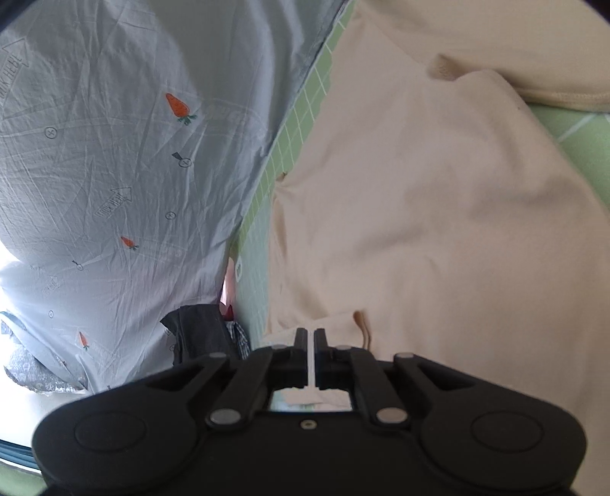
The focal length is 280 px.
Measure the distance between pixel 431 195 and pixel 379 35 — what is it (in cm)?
16.8

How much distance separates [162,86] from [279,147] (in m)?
0.215

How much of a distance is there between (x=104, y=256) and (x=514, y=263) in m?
0.931

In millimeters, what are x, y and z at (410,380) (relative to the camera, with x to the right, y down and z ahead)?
(28, 32, 71)

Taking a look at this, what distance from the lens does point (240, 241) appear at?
0.727 meters

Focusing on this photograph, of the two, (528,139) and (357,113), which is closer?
(528,139)

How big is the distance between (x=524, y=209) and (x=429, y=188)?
6.3cm

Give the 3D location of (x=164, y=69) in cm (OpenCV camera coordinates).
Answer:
(-20.3, -26.8, 28.3)

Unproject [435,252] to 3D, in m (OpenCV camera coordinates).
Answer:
(0.072, -0.007, 0.154)

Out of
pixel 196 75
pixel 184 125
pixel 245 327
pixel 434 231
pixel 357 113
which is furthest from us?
pixel 245 327

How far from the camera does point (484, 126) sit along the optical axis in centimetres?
10.1

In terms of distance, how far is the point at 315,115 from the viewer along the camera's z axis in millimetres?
312

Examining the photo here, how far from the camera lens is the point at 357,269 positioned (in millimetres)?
229

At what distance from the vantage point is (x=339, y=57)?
249mm

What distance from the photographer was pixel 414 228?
0.163 meters

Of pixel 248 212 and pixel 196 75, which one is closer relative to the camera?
pixel 196 75

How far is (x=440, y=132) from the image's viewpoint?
141mm

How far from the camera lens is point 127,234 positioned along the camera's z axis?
638 millimetres

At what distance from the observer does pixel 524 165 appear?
0.282 feet

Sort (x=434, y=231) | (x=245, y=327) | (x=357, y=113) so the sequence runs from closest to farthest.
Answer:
(x=434, y=231)
(x=357, y=113)
(x=245, y=327)

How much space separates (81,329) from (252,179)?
846mm

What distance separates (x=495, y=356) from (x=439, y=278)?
0.188 ft
